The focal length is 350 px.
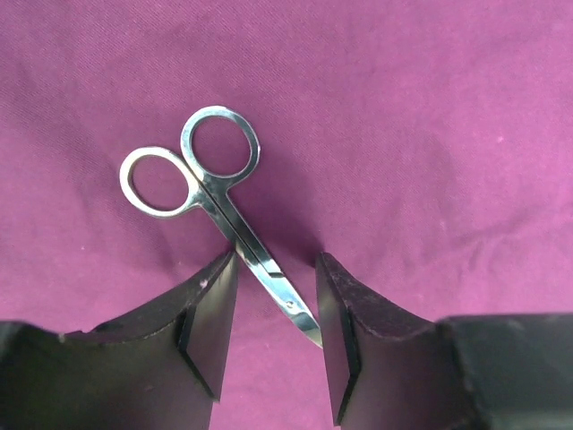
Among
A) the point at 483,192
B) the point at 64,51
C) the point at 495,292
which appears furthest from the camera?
the point at 495,292

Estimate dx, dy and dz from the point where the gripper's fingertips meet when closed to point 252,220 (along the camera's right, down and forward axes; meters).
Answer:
(-0.008, -0.016, -0.012)

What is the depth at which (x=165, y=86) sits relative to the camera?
0.112 meters

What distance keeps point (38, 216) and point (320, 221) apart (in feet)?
0.353

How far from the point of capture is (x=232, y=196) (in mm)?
132

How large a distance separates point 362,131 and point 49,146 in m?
0.108

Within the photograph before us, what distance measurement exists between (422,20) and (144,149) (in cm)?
9.9

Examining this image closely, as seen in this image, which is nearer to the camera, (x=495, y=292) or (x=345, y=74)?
(x=345, y=74)

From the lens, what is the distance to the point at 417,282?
0.514ft

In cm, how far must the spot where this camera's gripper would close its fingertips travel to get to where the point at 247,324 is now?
3.8

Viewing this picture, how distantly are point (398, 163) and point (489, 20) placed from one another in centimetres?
5.1

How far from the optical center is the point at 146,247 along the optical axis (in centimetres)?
14.1

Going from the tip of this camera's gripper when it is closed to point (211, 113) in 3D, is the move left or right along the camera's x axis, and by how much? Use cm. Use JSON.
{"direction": "left", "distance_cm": 2.0}

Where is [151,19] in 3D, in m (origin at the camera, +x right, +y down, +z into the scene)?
(-0.041, -0.059, 0.103)

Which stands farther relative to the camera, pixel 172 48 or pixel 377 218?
pixel 377 218

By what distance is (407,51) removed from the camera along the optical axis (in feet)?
0.364

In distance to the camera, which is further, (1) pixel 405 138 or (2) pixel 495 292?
(2) pixel 495 292

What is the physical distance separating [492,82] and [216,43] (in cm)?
9.2

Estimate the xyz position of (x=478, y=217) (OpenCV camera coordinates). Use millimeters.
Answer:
(77, -1, 142)

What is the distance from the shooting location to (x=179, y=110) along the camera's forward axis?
116 millimetres

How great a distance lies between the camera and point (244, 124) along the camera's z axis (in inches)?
4.68

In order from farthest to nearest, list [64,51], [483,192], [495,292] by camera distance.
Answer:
[495,292] > [483,192] > [64,51]

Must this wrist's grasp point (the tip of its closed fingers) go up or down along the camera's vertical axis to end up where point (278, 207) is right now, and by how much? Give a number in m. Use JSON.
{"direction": "up", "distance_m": 0.021}

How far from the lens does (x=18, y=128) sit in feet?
0.379

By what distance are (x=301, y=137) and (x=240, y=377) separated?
12.9cm

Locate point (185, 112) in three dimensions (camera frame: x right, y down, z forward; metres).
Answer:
(-0.034, -0.036, 0.116)

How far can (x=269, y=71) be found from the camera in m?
0.111
